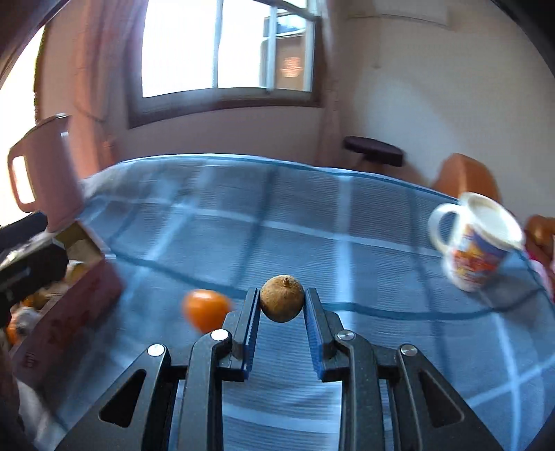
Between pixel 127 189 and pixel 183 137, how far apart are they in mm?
957

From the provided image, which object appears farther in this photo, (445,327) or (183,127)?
(183,127)

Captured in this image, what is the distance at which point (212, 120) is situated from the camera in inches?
45.35

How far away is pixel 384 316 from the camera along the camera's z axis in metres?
0.17

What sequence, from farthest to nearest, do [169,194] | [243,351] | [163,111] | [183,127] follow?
[183,127], [163,111], [169,194], [243,351]

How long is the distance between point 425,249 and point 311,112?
1993mm

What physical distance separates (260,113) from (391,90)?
140.0 cm

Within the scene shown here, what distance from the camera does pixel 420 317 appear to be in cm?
16.4

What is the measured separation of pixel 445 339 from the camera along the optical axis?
14.1cm

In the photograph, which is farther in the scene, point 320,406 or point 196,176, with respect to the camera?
point 196,176

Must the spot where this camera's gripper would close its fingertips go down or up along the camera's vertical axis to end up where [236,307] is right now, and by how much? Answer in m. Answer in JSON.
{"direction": "down", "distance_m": 0.023}

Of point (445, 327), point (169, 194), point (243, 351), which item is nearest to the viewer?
point (243, 351)

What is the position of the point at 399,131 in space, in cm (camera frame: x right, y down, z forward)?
(121.8, -110.3, 172.8)

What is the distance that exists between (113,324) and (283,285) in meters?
0.17

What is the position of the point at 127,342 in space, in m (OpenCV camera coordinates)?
(-0.131, 0.088, 0.131)

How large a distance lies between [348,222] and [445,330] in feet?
0.57

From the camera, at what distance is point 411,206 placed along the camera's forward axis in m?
0.26

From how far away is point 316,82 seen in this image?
166.6 centimetres

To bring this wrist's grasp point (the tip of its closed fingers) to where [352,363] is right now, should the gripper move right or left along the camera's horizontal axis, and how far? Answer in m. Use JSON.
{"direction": "right", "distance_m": 0.024}

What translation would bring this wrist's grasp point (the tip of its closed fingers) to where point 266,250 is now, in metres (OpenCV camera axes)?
(-0.016, -0.024, 0.103)

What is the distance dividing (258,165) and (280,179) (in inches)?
1.70

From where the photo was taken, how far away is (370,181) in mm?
273

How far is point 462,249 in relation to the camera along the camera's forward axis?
0.567 feet

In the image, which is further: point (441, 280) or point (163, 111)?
point (163, 111)

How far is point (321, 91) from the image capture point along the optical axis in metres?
1.76

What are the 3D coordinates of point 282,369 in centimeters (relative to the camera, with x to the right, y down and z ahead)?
(0.2, 9.4, 13.3)

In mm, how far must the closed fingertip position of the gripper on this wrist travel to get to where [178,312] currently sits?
102
